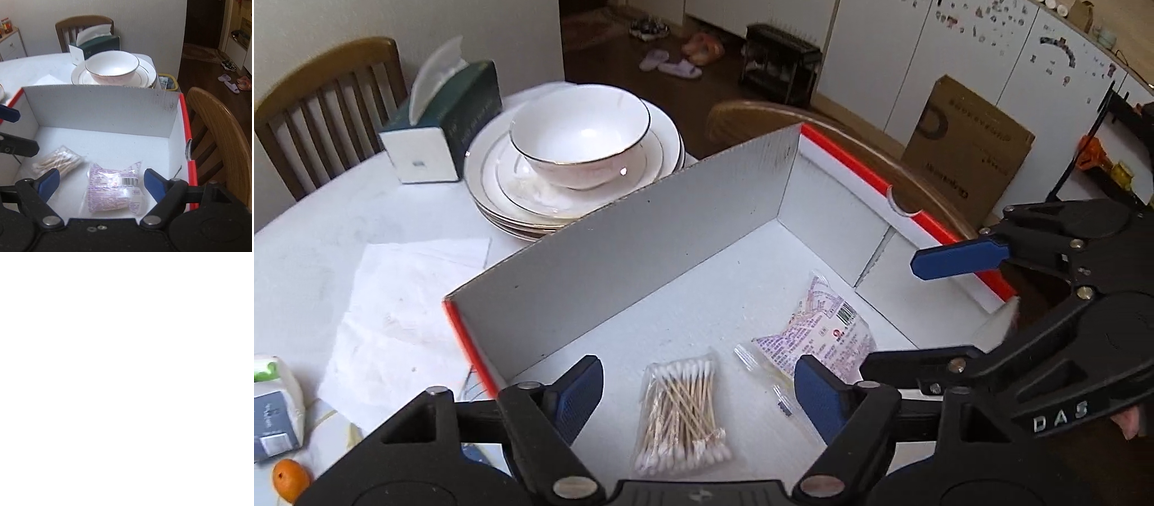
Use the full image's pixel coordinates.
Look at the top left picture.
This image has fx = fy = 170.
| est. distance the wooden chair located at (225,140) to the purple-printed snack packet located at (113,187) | 0.27m |
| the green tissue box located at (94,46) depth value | 0.47m |
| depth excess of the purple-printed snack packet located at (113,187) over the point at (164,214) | 0.15m |
